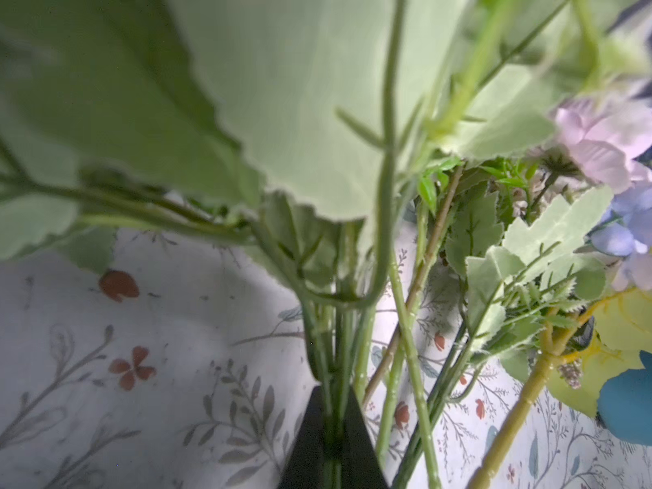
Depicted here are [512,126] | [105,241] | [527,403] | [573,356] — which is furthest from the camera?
[573,356]

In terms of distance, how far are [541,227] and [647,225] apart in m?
0.069

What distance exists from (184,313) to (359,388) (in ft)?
0.279

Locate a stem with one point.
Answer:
[331, 363]

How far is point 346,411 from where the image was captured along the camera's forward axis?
3.11 inches

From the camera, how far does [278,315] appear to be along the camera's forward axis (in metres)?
0.124

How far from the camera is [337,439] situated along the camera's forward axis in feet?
0.251

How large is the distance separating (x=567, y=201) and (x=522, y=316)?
2.42 inches

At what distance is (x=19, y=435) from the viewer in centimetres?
7.6

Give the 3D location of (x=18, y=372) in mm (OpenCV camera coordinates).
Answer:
(-86, 34, 78)

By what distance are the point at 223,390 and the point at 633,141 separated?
0.212 m

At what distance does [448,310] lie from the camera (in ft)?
0.623

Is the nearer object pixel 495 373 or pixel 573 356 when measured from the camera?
pixel 573 356

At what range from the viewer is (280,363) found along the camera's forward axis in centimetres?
11.9

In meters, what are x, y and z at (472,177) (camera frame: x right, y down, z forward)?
(0.087, -0.037, 0.160)

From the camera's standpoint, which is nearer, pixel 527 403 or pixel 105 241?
pixel 105 241

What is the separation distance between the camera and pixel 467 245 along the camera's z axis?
0.162m

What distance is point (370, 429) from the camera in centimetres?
13.5
